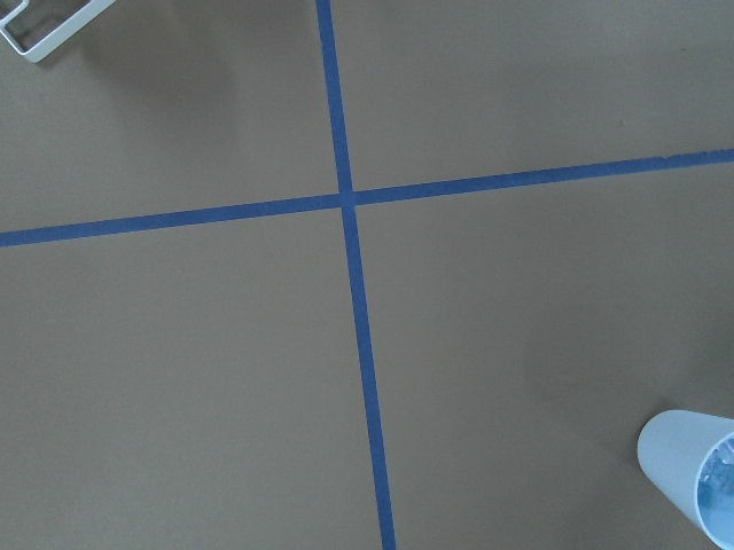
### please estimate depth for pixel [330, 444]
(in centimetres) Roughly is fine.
about 38 centimetres

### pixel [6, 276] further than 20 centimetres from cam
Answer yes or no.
yes

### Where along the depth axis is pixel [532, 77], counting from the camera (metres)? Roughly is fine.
about 0.39 metres

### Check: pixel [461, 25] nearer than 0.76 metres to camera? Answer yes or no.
yes

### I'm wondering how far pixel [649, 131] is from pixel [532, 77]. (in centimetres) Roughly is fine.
about 9 centimetres

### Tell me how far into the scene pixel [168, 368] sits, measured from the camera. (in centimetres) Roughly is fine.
about 38 centimetres

